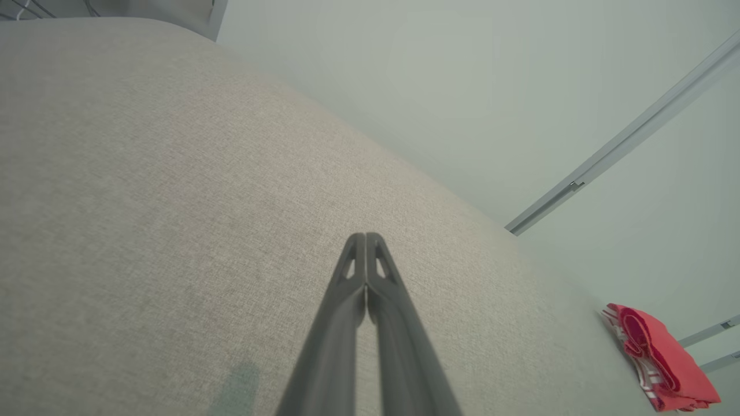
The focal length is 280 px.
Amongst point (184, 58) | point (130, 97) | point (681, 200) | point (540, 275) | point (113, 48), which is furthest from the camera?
point (681, 200)

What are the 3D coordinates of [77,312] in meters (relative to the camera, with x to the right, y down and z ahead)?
(-0.136, 0.043, 0.125)

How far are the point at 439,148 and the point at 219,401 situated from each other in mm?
729

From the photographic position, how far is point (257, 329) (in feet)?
0.538

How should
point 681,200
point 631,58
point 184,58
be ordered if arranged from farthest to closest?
point 681,200 → point 631,58 → point 184,58

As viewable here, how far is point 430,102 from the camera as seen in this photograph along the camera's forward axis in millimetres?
692

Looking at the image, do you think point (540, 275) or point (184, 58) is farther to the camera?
point (540, 275)

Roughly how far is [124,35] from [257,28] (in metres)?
0.420

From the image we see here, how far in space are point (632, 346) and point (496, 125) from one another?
53.2cm

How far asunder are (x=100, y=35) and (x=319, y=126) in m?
0.235

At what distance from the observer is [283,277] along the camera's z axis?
0.630 feet

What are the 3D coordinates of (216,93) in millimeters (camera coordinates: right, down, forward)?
(-163, -134, 293)

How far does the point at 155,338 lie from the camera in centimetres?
13.6

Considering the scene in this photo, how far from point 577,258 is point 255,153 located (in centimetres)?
107.2

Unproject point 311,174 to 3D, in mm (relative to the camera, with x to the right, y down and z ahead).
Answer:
(-59, -47, 284)

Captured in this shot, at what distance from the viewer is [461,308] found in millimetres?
272

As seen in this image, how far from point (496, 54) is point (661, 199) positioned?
0.667 metres

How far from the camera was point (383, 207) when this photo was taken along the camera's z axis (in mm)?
315

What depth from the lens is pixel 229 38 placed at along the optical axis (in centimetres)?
64.3

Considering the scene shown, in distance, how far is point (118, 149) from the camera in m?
0.185

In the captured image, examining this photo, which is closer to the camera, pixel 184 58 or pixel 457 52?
pixel 184 58

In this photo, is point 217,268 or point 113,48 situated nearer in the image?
point 217,268

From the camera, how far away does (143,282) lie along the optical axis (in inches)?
5.76
